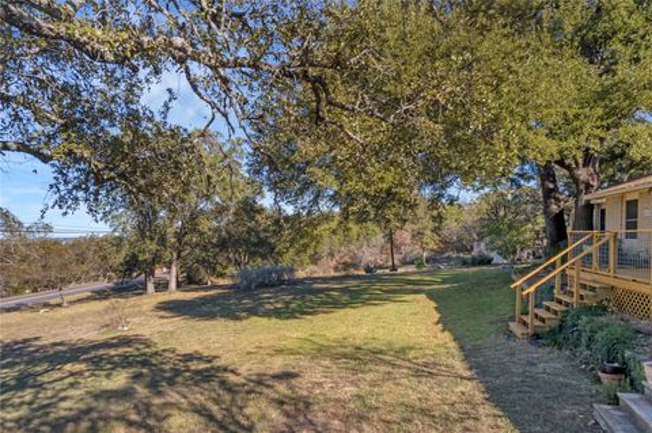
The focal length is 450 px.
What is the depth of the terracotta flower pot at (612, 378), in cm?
536.7
